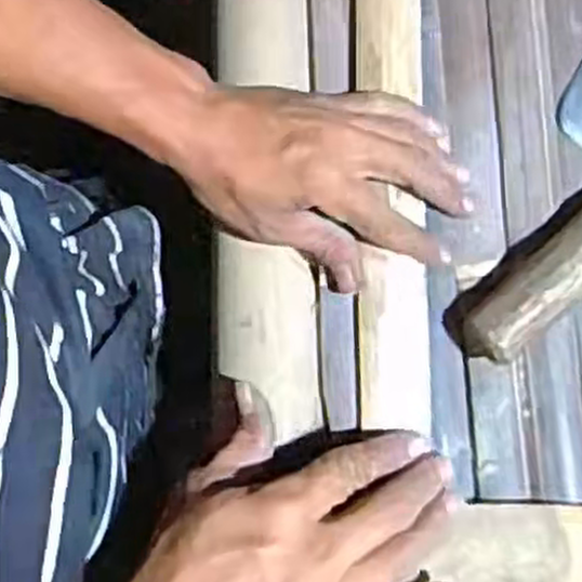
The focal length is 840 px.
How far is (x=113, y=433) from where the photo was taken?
1.544 ft

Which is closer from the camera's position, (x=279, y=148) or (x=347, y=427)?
(x=279, y=148)

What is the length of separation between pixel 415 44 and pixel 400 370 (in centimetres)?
18.6

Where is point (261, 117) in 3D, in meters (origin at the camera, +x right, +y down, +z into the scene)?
(-0.016, -0.093, 0.441)

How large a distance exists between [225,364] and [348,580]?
0.13 meters

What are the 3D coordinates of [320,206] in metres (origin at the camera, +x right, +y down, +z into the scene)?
(0.016, -0.046, 0.443)

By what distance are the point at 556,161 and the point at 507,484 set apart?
0.605ft

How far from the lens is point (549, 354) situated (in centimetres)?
48.8

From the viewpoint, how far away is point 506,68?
19.99 inches

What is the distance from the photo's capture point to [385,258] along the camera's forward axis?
47.7 centimetres

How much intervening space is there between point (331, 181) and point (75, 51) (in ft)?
0.47

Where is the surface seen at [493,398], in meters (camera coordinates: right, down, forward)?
(0.112, 0.057, 0.484)

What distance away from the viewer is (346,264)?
0.47 metres

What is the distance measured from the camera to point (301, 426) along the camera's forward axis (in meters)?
0.48

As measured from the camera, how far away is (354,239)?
18.49 inches

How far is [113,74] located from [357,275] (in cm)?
17.5

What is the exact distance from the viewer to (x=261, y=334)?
0.49 meters

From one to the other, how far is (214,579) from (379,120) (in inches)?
9.54

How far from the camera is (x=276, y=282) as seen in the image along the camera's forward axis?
0.49 m
